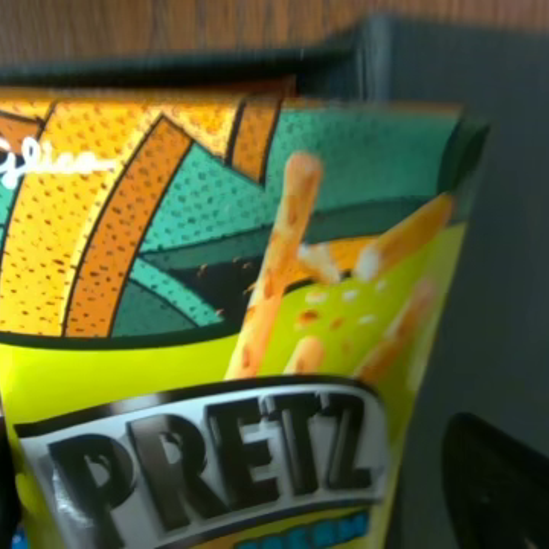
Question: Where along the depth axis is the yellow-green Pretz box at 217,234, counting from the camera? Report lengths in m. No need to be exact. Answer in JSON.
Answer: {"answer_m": 0.07}

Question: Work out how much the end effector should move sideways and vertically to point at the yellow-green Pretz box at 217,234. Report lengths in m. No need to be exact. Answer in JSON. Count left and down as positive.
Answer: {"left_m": 0.00, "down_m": -0.05}

